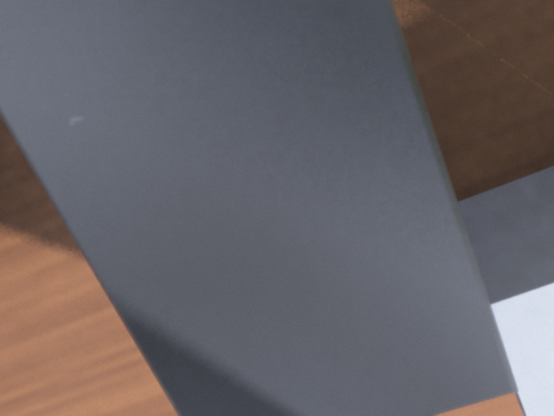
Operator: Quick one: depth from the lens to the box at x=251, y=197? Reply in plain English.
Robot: The box at x=251, y=197 lies at roughly 7.6cm from the camera.
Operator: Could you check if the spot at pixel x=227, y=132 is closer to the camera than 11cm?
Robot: yep
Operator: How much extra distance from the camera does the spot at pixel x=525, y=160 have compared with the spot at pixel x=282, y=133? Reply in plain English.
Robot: Relative to the spot at pixel x=282, y=133, the spot at pixel x=525, y=160 is further back by 6.3cm.
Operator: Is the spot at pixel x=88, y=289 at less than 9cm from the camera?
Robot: nope
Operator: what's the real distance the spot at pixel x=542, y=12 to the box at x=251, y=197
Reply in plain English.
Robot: A straight line from the spot at pixel x=542, y=12 to the box at x=251, y=197 would be 7.6cm long.
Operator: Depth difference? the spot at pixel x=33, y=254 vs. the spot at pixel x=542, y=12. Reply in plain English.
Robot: The difference in camera distance, the spot at pixel x=33, y=254 minus the spot at pixel x=542, y=12, is 2.3cm.
